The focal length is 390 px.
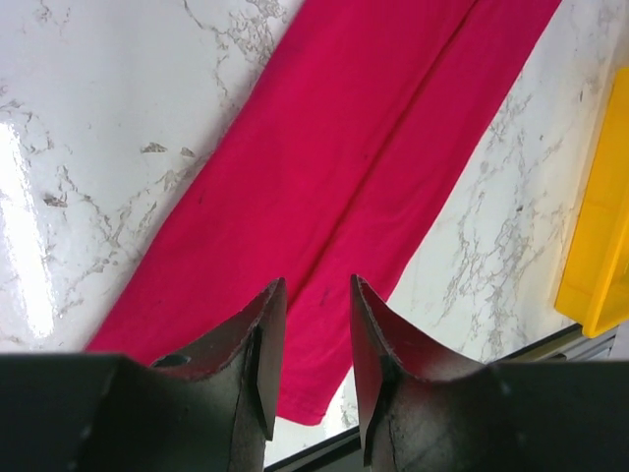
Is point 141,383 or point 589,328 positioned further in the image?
point 589,328

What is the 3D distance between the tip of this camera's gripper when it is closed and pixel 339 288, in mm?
198

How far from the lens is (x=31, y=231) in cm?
21.8

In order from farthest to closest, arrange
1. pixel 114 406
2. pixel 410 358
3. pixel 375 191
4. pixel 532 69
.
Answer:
pixel 532 69 → pixel 375 191 → pixel 410 358 → pixel 114 406

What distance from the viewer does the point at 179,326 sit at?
276 millimetres

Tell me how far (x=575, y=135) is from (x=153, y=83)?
1.586 ft

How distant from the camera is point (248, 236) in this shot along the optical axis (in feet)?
0.92

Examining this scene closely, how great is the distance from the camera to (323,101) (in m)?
0.28

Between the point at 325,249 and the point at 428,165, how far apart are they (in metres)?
0.12

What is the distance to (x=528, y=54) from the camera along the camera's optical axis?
14.67 inches

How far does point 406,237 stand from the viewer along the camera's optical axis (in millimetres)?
365

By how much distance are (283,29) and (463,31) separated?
163 millimetres

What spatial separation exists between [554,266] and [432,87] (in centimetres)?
37.3

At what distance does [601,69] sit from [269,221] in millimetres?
455

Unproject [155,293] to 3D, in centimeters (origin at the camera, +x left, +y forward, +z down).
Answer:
(11.1, 25.8, 3.7)

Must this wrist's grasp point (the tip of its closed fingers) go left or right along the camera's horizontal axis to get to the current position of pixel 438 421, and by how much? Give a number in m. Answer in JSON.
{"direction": "right", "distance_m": 0.017}

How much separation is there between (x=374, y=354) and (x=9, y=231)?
0.23m

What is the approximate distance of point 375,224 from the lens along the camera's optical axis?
13.42 inches

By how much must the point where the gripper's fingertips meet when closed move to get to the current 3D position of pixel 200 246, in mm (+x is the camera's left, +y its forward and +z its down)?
(80, 116, -13)

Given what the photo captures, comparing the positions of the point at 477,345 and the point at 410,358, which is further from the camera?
the point at 477,345

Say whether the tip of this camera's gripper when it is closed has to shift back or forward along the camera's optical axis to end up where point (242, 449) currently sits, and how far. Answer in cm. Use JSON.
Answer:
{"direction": "back", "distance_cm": 7.8}

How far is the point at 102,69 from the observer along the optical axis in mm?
211

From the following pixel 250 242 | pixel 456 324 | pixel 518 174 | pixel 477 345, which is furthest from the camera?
pixel 477 345

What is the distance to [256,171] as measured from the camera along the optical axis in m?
0.27

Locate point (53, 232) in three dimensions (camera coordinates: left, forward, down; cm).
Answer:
(15.6, 22.3, -0.3)

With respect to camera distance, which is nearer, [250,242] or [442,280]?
[250,242]

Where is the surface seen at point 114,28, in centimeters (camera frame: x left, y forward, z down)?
(11.2, 20.8, -11.5)
